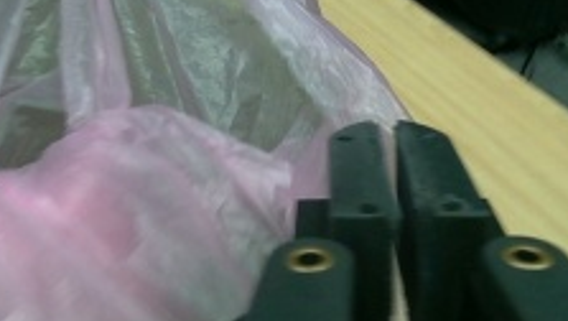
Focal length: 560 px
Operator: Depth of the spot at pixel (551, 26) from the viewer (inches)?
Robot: Roughly 70.7 inches.
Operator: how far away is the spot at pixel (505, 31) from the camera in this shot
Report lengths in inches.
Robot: Roughly 68.1 inches.
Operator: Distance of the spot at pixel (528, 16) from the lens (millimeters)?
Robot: Roughly 1659 millimeters.
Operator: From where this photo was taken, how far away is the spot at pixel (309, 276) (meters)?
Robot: Roughly 0.064 meters.
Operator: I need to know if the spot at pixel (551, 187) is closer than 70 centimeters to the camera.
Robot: Yes.
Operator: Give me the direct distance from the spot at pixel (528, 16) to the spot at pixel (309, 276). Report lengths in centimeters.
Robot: Roughly 183.3 centimeters.
